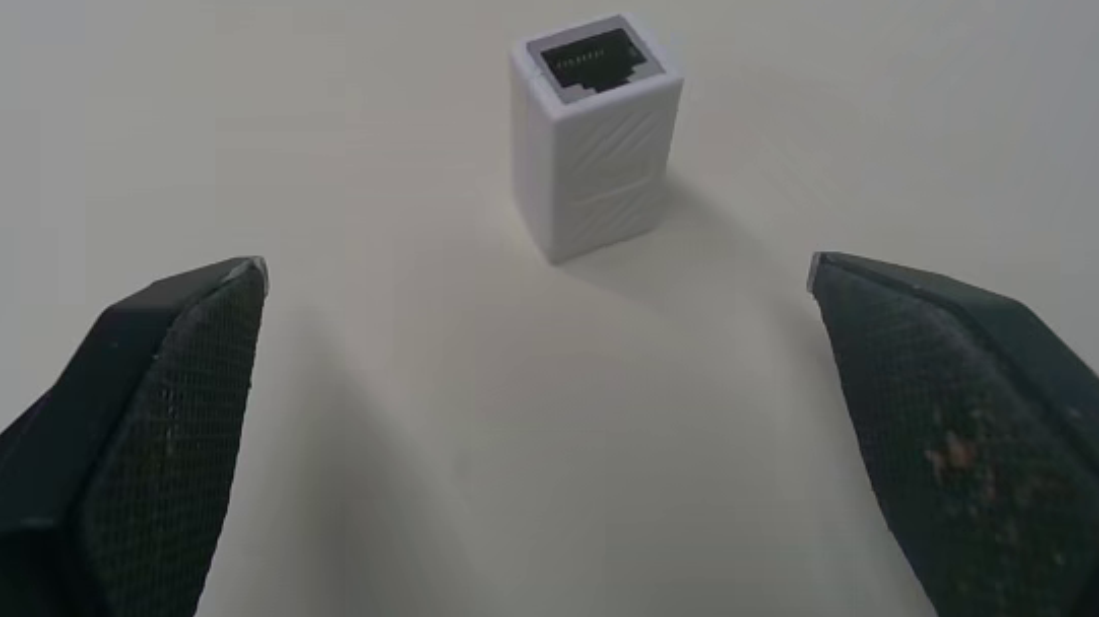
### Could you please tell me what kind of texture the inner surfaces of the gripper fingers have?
They have a fine, grid-like texture.

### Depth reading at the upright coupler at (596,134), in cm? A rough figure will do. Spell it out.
ten centimetres

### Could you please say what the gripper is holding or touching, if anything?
Nothing; it's open and empty.

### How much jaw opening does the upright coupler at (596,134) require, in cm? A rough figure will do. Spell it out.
two centimetres

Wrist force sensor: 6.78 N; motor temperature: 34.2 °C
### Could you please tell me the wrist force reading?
The wrist force sensor reads 6.78 N.

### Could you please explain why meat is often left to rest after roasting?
Resting helps the meat keep more of its juices when it's cut.

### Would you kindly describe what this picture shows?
A small white block with a network-style socket in its top stands on a pale surface, with two dark gripper fingers open in front of it.

